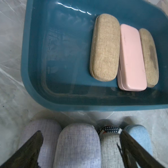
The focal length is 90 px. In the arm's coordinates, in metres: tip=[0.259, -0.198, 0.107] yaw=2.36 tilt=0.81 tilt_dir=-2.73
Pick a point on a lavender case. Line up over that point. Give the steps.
Lavender case: pixel (78, 145)
Where the gripper would land: (72, 130)
Gap right in the image ≈ 0.007 m
Gap up in the image ≈ -0.016 m
Image right, in the arm's axes = (cos(yaw), sin(yaw)) = (cos(2.36), sin(2.36)) = (-0.710, 0.704)
Image up, in the arm's axes = (-sin(yaw), cos(yaw)) = (-0.704, -0.710)
Move = gap right * image right + gap up * image up = 0.007 * (-0.710, 0.704) + (-0.016) * (-0.704, -0.710) = (0.006, 0.016) m
Goal = tip + move = (0.259, -0.198) + (0.006, 0.016) = (0.265, -0.182) m
Distance to move = sqrt(0.006^2 + 0.016^2) = 0.017 m
Lined up to begin with (within 0.02 m)? 0.017 < 0.02, so yes
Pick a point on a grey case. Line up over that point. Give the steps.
Grey case: pixel (109, 150)
Where the gripper would land: (72, 130)
Gap right in the image ≈ 0.056 m
Gap up in the image ≈ -0.028 m
Image right, in the arm's axes = (cos(yaw), sin(yaw)) = (cos(2.36), sin(2.36)) = (-0.710, 0.704)
Image up, in the arm's axes = (-sin(yaw), cos(yaw)) = (-0.704, -0.710)
Move = gap right * image right + gap up * image up = 0.056 * (-0.710, 0.704) + (-0.028) * (-0.704, -0.710) = (-0.020, 0.059) m
Goal = tip + move = (0.259, -0.198) + (-0.020, 0.059) = (0.239, -0.139) m
Distance to move = sqrt((-0.020)^2 + 0.059^2) = 0.062 m
Lined up to begin with (within 0.02 m)? 0.062 >= 0.02, so no
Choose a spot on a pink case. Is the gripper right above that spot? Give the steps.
Pink case: pixel (130, 58)
Where the gripper would land: (72, 130)
Gap right in the image ≈ 0.153 m
Gap up in the image ≈ 0.139 m
Image right, in the arm's axes = (cos(yaw), sin(yaw)) = (cos(2.36), sin(2.36)) = (-0.710, 0.704)
Image up, in the arm's axes = (-sin(yaw), cos(yaw)) = (-0.704, -0.710)
Move = gap right * image right + gap up * image up = 0.153 * (-0.710, 0.704) + 0.139 * (-0.704, -0.710) = (-0.206, 0.009) m
Goal = tip + move = (0.259, -0.198) + (-0.206, 0.009) = (0.053, -0.189) m
Distance to move = sqrt((-0.206)^2 + 0.009^2) = 0.206 m
Lined up (within 0.02 m)? 0.206 >= 0.02, so no
